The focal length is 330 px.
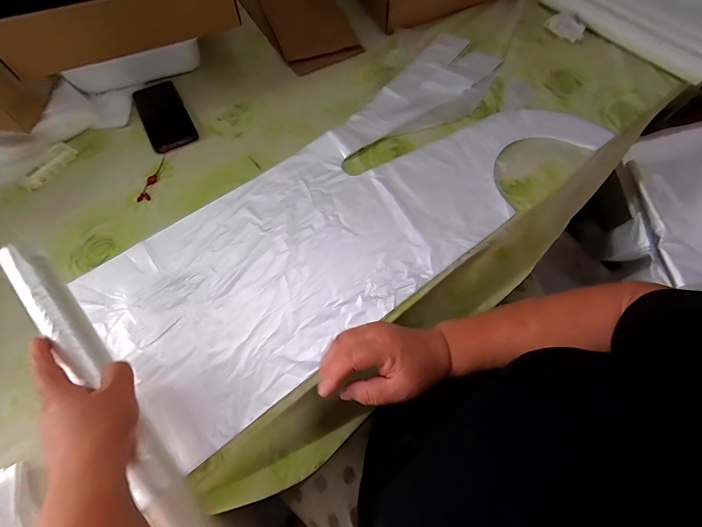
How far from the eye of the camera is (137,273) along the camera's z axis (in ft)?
1.522

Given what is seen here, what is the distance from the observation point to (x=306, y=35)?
2.113 feet

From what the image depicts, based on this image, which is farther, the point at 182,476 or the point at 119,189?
the point at 119,189

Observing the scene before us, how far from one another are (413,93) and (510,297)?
1.358 ft

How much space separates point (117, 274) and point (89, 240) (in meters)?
0.083

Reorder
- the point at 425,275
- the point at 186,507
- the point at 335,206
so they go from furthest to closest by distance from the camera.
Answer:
the point at 335,206 > the point at 425,275 > the point at 186,507

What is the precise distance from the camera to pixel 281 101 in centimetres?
59.8

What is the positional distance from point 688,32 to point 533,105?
0.985 feet

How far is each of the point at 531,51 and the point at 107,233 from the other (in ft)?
2.696

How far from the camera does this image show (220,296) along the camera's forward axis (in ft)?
1.485

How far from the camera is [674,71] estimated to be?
0.631 metres

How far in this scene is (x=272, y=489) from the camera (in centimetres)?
42.2

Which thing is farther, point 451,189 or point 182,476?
point 451,189

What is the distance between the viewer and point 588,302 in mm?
335

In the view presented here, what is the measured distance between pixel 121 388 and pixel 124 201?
322 mm

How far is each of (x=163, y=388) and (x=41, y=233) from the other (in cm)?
31.4

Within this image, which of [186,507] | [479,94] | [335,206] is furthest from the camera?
[479,94]

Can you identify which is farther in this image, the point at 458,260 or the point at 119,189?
the point at 119,189

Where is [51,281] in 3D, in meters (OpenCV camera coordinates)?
(-0.337, 0.020, 0.367)

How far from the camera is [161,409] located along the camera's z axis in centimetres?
39.4

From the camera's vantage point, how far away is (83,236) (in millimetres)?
489

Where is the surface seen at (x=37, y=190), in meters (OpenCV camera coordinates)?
(-0.498, -0.115, 0.517)

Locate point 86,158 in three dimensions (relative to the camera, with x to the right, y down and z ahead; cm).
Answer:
(-44.6, -17.6, 54.8)
